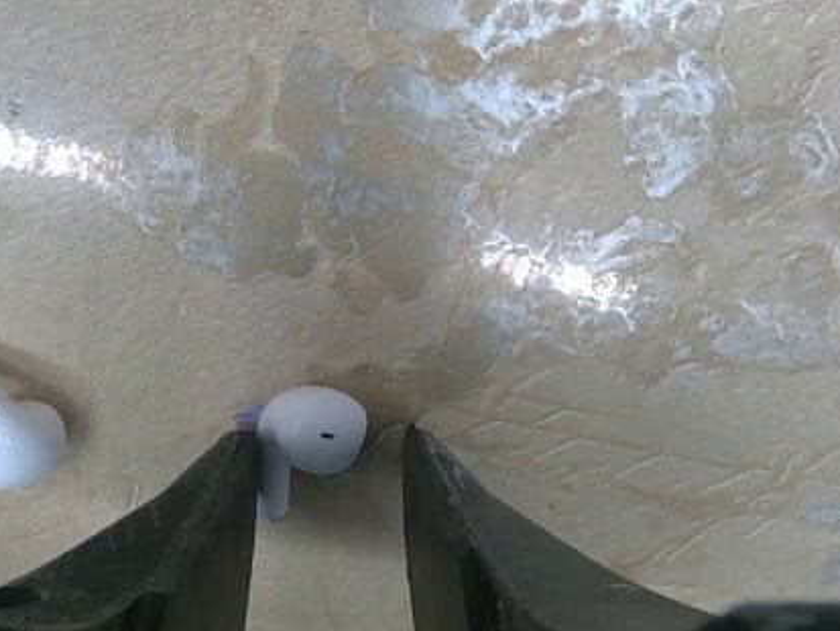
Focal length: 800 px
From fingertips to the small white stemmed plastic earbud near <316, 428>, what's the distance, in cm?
0.7 centimetres
